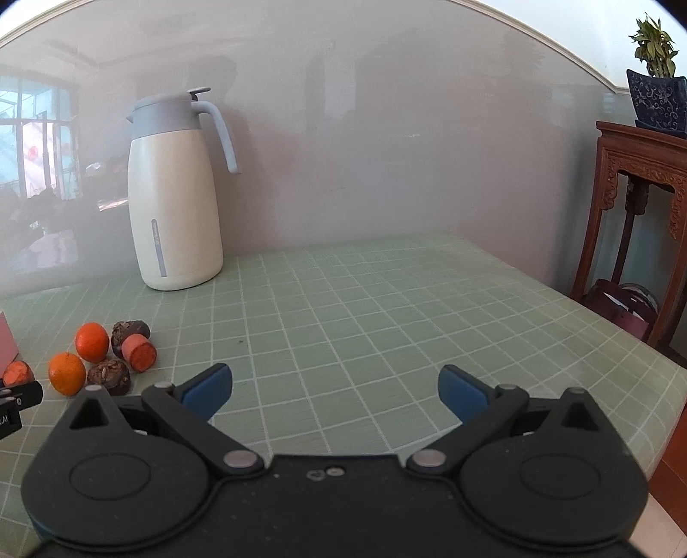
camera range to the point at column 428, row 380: 24.5 cm
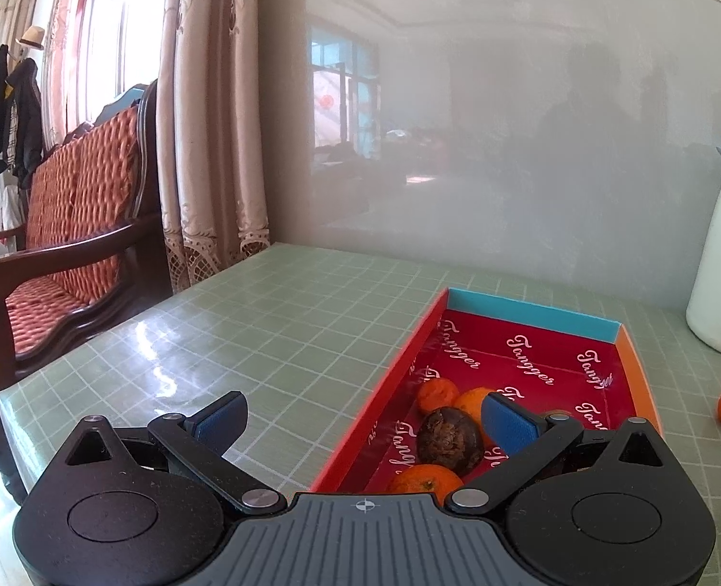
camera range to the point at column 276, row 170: 65.0 cm
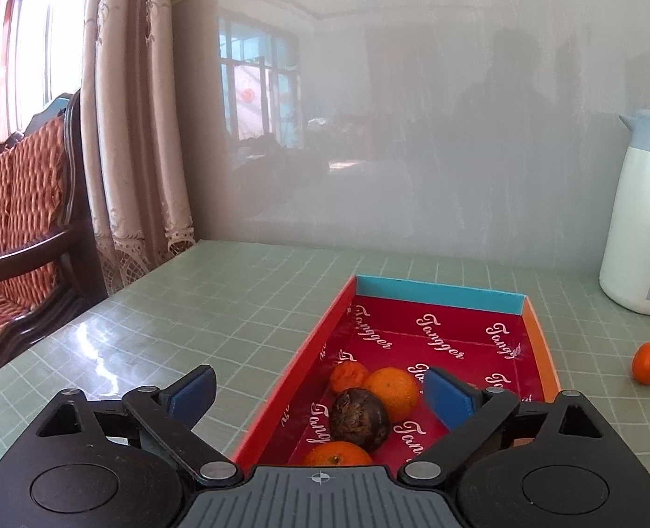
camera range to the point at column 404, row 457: 19.7 cm
